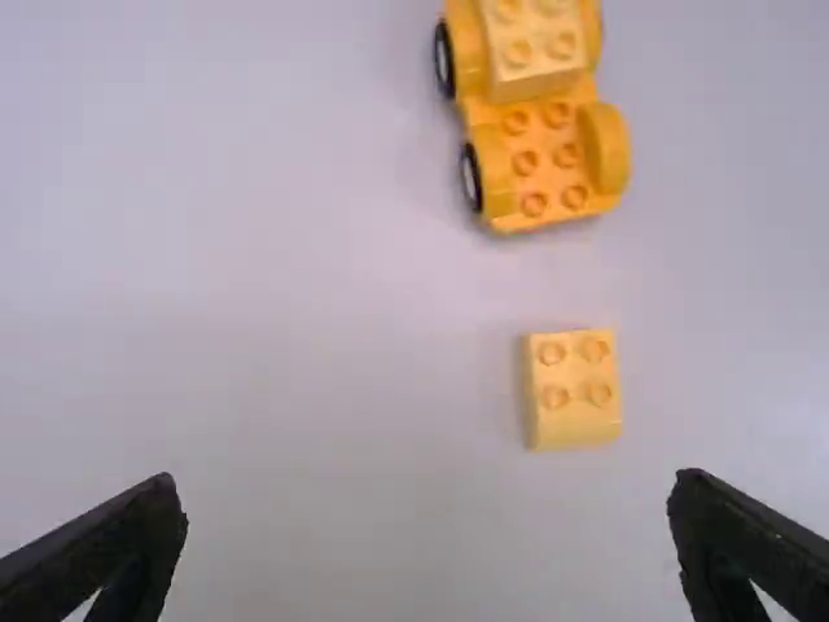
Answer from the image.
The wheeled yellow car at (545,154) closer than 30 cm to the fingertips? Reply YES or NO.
YES
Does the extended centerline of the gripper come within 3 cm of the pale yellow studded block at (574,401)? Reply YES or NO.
NO
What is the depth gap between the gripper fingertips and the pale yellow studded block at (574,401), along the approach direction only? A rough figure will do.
4 in
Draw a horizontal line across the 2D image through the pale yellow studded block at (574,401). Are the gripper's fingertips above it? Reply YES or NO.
NO
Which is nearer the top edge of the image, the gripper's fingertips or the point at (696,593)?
the gripper's fingertips
